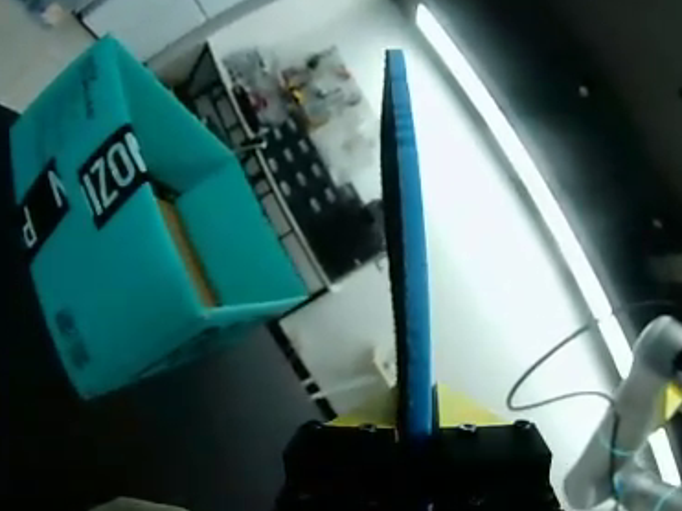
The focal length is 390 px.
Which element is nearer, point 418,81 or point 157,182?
point 157,182

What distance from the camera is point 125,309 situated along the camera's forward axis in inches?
9.86

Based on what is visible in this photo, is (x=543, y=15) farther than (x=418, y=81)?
No

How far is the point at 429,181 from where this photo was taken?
3096 mm

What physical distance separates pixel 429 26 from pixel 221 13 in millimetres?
1791

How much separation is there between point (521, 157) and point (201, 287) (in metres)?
2.710

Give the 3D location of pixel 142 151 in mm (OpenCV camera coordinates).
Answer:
(-287, -139, 485)

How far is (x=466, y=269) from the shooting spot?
118.54 inches

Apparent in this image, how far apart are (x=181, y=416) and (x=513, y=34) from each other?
3639mm

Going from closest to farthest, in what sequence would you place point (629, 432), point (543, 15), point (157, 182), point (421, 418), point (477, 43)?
point (421, 418) < point (629, 432) < point (157, 182) < point (543, 15) < point (477, 43)

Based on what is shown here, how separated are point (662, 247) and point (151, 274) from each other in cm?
331.9

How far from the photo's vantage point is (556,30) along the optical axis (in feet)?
7.844

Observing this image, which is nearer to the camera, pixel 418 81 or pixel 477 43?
pixel 477 43

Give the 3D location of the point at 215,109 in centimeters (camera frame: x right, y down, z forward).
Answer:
(-120.8, -131.2, 330.1)

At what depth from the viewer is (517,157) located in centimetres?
272.6

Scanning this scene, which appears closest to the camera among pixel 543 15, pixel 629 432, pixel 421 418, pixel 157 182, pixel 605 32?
pixel 421 418

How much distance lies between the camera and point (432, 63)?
3.229m

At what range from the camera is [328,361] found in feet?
9.972

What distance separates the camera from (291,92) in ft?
10.545

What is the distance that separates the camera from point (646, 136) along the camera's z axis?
82.56 inches

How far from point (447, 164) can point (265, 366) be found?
9.113ft

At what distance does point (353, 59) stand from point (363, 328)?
7.836 ft

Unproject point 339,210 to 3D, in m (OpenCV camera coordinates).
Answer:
(-0.016, -0.324, 2.808)
